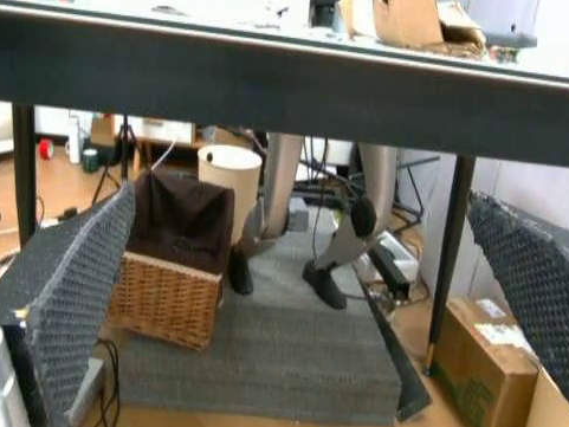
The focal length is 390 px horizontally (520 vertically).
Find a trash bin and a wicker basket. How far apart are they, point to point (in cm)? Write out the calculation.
Trash bin: at (227, 166), depth: about 138.1 cm
Wicker basket: at (163, 301), depth: about 101.4 cm
Offset across the image: about 31.5 cm
Depth offset = 138.1 - 101.4 = 36.7 cm
Total distance = sqrt(offset across the image^2 + depth offset^2) = sqrt(31.5^2 + 36.7^2) = 48.4 cm
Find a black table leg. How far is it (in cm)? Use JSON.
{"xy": [453, 219], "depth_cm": 103.8}
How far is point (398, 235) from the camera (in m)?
2.030
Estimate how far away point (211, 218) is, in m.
1.361
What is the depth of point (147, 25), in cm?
22.3
